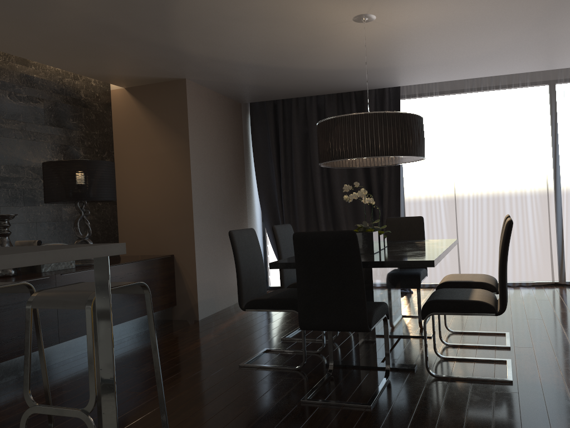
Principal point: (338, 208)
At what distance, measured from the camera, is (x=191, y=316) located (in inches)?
200

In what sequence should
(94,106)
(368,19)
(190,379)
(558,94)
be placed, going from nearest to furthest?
1. (190,379)
2. (368,19)
3. (94,106)
4. (558,94)

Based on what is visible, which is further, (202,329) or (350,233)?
(202,329)

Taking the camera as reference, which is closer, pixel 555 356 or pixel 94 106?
pixel 555 356

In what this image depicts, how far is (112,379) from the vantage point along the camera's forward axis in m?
1.80

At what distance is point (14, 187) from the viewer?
424cm

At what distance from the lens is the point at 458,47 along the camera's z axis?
4.50 meters

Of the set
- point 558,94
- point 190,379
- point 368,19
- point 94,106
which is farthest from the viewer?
point 558,94

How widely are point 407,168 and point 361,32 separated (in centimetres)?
259

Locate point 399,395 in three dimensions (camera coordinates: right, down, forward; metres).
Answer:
(0.35, 1.06, 2.79)

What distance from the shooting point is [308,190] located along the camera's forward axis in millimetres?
6436

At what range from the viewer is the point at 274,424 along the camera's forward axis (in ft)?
8.20

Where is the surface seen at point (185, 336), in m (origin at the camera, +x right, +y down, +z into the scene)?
(-1.38, 1.15, 4.40)

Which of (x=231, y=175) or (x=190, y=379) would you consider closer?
(x=190, y=379)

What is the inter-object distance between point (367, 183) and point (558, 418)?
4227mm

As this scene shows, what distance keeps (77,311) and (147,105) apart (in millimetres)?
2302

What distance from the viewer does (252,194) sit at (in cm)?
654

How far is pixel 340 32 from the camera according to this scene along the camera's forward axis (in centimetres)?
397

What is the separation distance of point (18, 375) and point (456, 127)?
16.8 feet

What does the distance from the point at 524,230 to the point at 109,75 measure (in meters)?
4.94

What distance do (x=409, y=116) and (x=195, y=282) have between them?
9.63 ft

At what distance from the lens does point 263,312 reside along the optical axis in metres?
5.30

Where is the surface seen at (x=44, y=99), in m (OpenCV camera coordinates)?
(-2.74, -1.02, 4.57)
